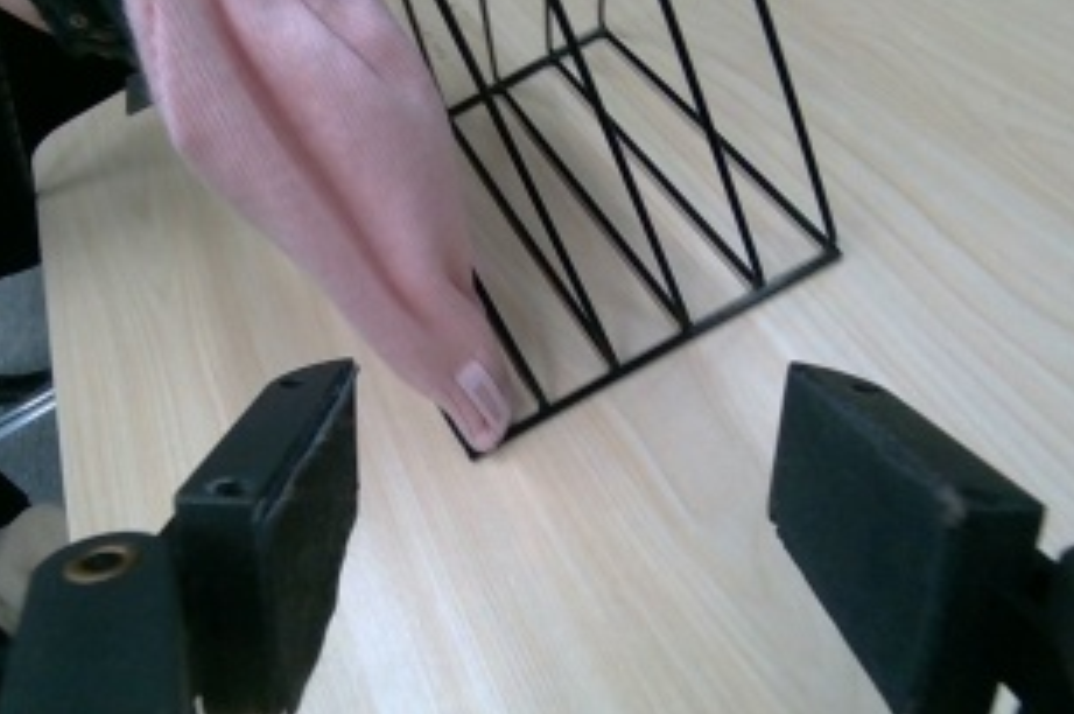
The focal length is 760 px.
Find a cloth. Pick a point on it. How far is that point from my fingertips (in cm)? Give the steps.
Where the fingertips would meet: pixel (552, 401), depth ≈ 11.2 cm
Cloth: pixel (285, 68), depth ≈ 19.0 cm
Forward = object depth − fingertip depth = 19.0 − 11.2 = 7.8 cm
Right of the fingertips ≈ -6.1 cm
Down from the fingertips ≈ -7.9 cm
Straight-line distance = √(forward² + right² + down²) = √(7.8² + (-6.1)² + (-7.9)²) = 12.7 cm
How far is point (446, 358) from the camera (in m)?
0.250
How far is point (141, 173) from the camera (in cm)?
46.0
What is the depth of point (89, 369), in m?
0.379
